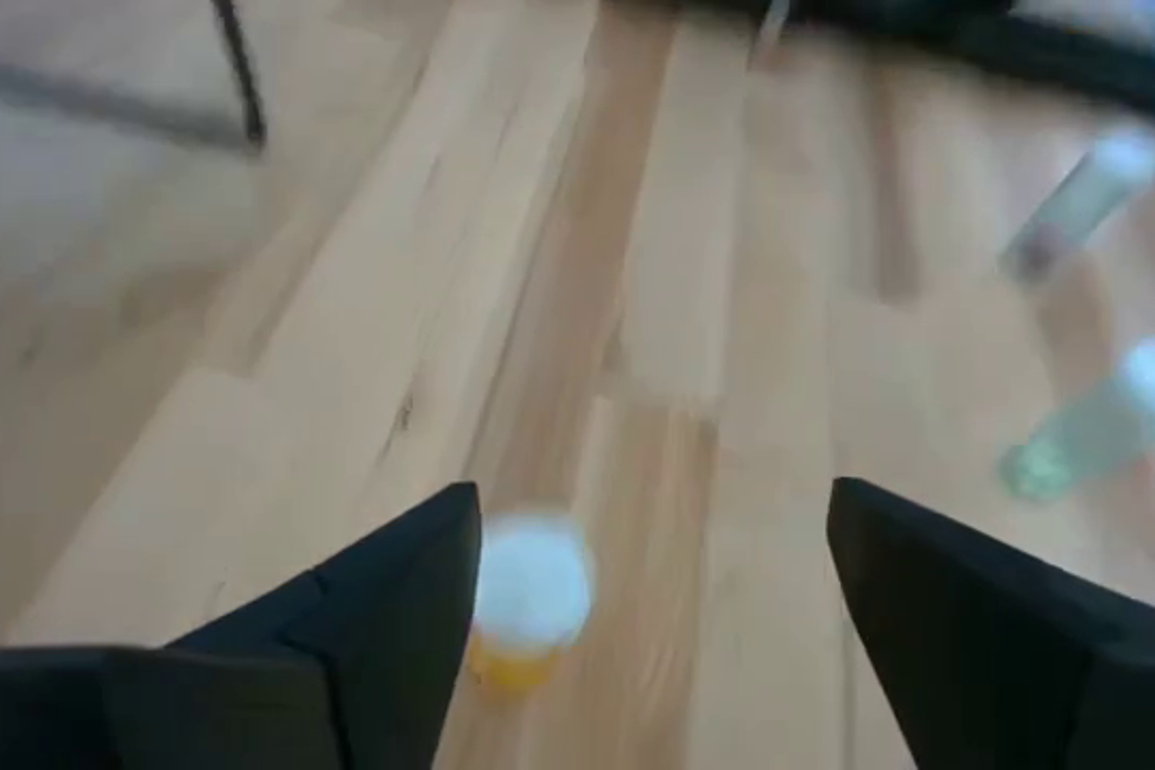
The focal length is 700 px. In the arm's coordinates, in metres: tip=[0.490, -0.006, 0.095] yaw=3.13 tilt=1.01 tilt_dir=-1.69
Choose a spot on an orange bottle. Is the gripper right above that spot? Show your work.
Orange bottle: at (522, 606)
Where the gripper would land: (567, 682)
Gap right in the picture ≈ -0.018 m
Gap up in the picture ≈ -0.002 m
Picture right, in the arm's axes = (cos(yaw), sin(yaw)) = (cos(3.13), sin(3.13)) = (-1.000, 0.012)
Picture up, in the arm's axes = (-sin(yaw), cos(yaw)) = (-0.012, -1.000)
Move = gap right × picture right + gap up × picture up = -0.018 × (-1.000, 0.012) + (-0.002) × (-0.012, -1.000) = (0.018, 0.002) m
New position = tip + move = (0.490, -0.006) + (0.018, 0.002) = (0.508, -0.004) m
Distance to move = √(0.018² + 0.002²) = 0.018 m
Lined up (within 0.02 m)? 0.018 < 0.02, so yes
